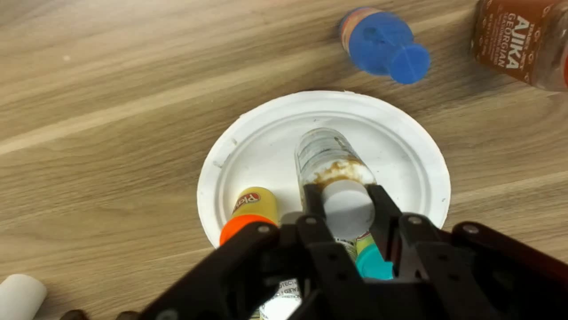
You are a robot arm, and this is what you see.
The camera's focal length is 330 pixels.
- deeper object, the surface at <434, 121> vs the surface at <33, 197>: surface at <33, 197>
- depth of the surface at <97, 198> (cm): 30.9
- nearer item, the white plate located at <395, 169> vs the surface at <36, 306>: white plate located at <395, 169>
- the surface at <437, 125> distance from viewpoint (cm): 26.8
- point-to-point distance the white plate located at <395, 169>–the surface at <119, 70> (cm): 23.9
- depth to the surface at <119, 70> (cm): 25.0
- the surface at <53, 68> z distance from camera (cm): 24.9
